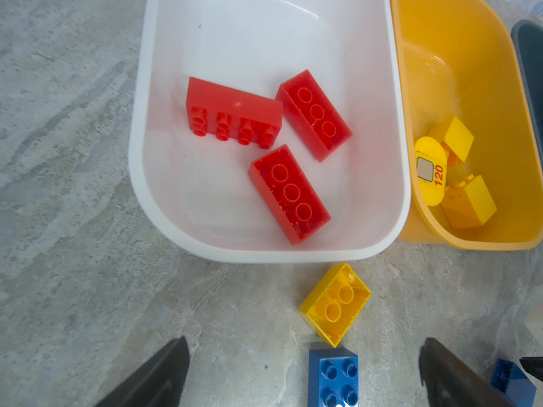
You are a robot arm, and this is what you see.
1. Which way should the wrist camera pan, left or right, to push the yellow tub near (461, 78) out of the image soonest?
Left
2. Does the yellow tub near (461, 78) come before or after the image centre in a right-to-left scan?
Before
